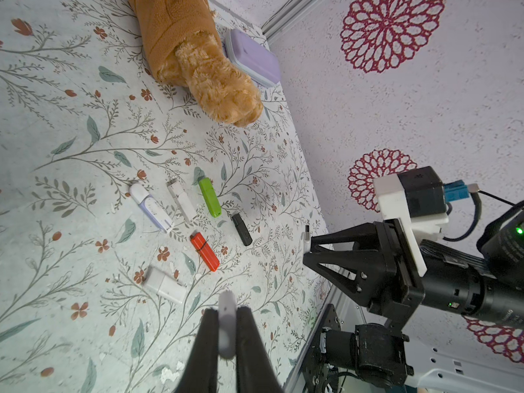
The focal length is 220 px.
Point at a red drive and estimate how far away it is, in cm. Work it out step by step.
Location: (198, 242)
Edge pixels: (194, 234), (217, 269)
Size in pixels = sqrt((217 - 194)**2 + (269 - 234)**2) = 42 px
Real size ~ 5.9 cm
Depth = focal length * real size / size in pixels = 220 * 5.9 / 42 = 30.9 cm
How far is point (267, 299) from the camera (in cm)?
40.1
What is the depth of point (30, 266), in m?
0.18
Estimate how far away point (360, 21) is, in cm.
59.0
